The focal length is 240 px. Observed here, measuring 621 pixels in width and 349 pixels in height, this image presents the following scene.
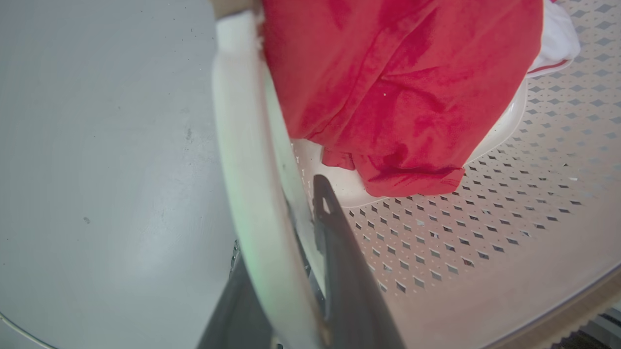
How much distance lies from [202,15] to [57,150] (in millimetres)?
355

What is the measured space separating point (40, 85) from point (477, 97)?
2.049 feet

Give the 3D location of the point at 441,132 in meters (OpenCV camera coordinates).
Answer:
(0.113, -0.036, 0.206)

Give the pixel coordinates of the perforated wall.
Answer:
[462,234]

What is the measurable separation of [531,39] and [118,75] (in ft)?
1.795

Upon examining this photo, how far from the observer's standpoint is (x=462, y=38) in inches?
6.30

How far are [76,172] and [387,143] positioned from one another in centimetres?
54.6

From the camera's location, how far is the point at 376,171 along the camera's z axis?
23.0 cm

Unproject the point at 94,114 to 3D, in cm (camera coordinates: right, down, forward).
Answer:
(-38.0, -10.6, 40.7)

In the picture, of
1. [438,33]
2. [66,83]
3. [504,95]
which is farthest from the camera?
[66,83]

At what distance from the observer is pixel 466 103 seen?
7.51 inches

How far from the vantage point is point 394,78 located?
175 mm

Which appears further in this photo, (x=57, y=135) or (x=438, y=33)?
(x=57, y=135)

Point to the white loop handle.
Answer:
(245, 159)

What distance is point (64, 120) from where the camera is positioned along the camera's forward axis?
0.398 m

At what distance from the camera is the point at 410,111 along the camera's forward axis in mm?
194

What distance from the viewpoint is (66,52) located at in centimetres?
37.0

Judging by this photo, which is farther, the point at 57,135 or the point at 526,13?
the point at 57,135

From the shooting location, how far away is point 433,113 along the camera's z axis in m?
0.198
